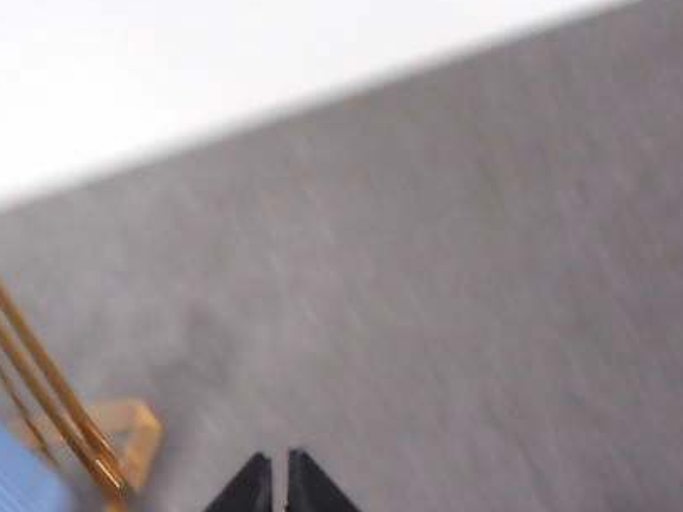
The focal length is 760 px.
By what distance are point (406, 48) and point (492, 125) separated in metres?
0.174

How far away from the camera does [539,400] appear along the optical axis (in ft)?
1.083

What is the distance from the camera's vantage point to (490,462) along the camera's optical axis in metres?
0.310

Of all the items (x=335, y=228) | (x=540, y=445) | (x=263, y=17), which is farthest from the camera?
(x=263, y=17)

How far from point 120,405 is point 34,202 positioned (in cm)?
41.8

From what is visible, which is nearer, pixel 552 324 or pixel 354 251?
pixel 552 324

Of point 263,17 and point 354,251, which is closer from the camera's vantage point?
point 354,251

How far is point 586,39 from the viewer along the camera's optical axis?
638 mm

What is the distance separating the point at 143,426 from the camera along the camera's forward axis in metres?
0.399

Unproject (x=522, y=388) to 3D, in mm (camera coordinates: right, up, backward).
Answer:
(79, -58, -338)

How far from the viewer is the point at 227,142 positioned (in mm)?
725

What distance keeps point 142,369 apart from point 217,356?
5.1 cm

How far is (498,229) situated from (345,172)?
6.54 inches

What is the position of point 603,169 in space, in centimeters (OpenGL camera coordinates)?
(15.4, 5.1, -46.9)

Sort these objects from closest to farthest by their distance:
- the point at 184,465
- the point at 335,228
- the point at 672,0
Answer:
1. the point at 184,465
2. the point at 335,228
3. the point at 672,0

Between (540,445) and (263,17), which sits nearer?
(540,445)

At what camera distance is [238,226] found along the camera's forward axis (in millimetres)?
567

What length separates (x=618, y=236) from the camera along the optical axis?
40.9 centimetres

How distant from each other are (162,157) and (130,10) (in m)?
0.138

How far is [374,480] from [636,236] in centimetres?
19.1

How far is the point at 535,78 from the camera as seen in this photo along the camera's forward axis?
61.1 cm

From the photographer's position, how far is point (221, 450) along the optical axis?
0.365 m

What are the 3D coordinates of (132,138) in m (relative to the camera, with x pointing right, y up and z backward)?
(-0.212, 0.119, -0.761)
